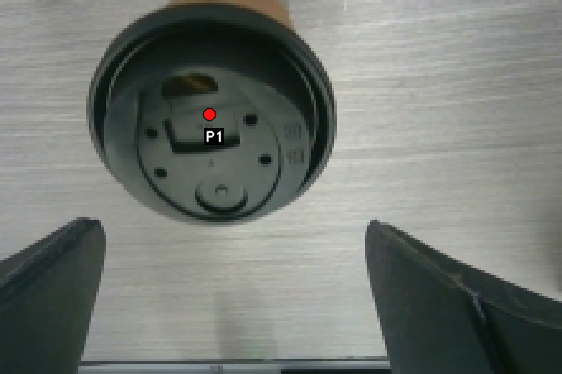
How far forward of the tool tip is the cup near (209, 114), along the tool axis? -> 1.3 inches
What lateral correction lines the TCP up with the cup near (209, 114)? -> 0.3 inches to the left
